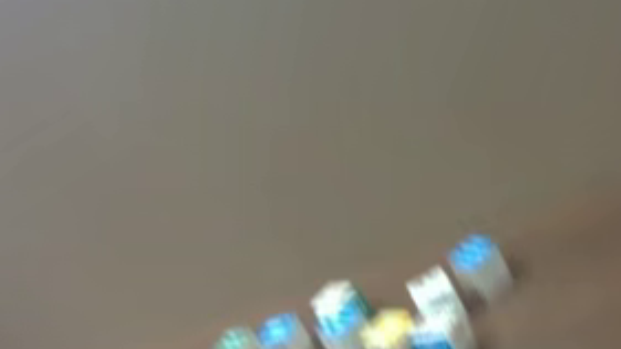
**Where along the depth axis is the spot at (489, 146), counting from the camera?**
~607 millimetres

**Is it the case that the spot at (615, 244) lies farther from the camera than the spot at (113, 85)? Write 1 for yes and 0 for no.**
0

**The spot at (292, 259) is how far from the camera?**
~719 millimetres

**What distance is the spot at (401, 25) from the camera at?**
~591 millimetres

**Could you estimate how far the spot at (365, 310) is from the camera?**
~577 millimetres

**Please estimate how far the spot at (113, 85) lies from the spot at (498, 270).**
~397 millimetres

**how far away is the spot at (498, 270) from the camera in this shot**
~524 millimetres

